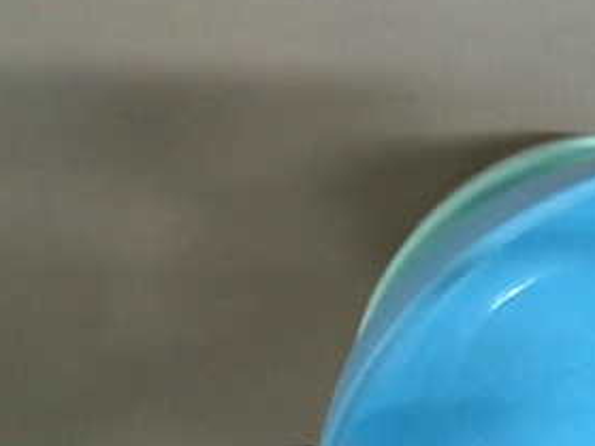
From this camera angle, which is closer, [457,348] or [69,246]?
[457,348]

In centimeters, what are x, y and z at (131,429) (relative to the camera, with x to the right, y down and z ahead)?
(-5.3, 6.7, 27.7)

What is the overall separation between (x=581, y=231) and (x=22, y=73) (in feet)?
0.537

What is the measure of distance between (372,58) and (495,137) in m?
0.042

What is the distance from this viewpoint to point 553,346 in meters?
0.181

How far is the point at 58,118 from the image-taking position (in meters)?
0.247

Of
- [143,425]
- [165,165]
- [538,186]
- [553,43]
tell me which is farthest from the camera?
[143,425]

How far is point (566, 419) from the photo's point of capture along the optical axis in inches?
7.20

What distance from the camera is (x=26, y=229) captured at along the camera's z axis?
25.9cm

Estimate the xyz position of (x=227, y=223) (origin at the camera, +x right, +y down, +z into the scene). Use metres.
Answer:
(-0.020, 0.000, 0.251)

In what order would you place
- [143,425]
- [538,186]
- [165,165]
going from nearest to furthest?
1. [538,186]
2. [165,165]
3. [143,425]

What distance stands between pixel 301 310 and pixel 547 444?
0.309ft

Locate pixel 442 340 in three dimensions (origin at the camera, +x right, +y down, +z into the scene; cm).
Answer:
(3.2, 2.5, 17.9)

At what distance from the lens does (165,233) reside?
254 mm

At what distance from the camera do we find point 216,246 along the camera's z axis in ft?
0.832

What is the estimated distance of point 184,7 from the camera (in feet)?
0.763

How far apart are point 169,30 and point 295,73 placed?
0.037 m

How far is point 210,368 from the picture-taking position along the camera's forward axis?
0.267 m

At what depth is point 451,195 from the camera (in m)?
0.235

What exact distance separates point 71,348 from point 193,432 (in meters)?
0.047

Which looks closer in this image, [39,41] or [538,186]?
[538,186]

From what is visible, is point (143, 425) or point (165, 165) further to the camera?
point (143, 425)

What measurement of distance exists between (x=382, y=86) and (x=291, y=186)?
0.132 feet
